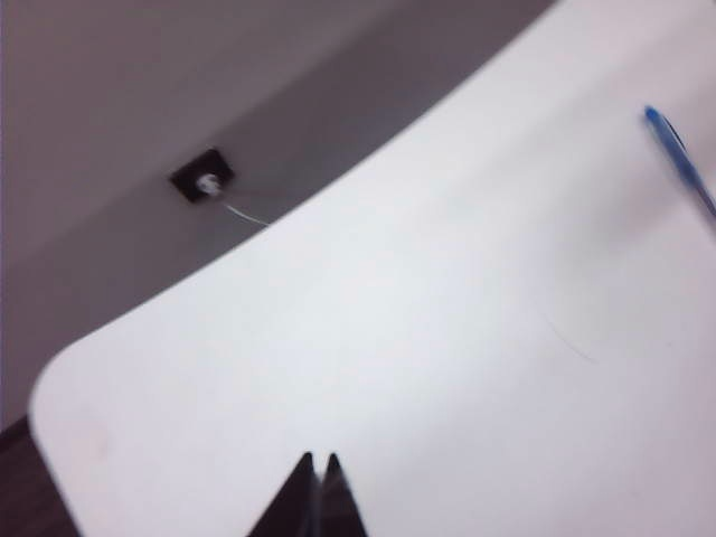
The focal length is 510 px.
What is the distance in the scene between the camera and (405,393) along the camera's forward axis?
0.364 meters

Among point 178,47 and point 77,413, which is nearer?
point 77,413

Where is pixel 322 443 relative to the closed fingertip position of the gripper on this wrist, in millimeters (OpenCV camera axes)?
(-22, 84, 263)

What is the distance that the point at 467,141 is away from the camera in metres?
0.435

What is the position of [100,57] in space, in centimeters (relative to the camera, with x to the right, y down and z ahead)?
(-31.9, -25.3, 60.9)

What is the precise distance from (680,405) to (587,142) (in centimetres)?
21.2

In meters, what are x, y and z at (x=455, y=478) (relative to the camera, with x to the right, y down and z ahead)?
(0.059, 0.138, 0.338)

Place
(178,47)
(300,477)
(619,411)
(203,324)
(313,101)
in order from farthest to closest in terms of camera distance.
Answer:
(313,101) > (178,47) > (203,324) > (619,411) > (300,477)

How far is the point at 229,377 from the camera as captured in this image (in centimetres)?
38.5

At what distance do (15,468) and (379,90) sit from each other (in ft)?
3.717

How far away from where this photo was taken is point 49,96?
60.5 cm

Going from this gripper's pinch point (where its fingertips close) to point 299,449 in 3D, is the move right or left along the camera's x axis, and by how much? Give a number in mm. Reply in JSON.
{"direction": "left", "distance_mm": 39}

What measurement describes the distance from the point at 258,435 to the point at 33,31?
0.495 metres

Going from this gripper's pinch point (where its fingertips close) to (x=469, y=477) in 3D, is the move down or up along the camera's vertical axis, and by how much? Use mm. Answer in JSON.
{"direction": "down", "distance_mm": 99}

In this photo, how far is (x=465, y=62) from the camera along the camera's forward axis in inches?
40.58

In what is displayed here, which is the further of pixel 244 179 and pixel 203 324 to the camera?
pixel 244 179

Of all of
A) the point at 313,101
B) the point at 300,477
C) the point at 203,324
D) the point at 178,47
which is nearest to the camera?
the point at 300,477

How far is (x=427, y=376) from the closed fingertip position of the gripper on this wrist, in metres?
0.279

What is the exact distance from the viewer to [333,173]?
1053 mm

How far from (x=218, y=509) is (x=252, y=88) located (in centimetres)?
62.1

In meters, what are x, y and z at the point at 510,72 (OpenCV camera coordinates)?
(0.128, -0.177, 0.455)

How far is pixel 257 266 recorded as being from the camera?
1.368ft

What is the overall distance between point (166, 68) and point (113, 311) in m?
0.512

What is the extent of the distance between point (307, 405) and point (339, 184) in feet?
0.610

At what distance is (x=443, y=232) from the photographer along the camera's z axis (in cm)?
40.7

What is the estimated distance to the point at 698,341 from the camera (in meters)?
0.350

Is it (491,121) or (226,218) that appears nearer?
(491,121)
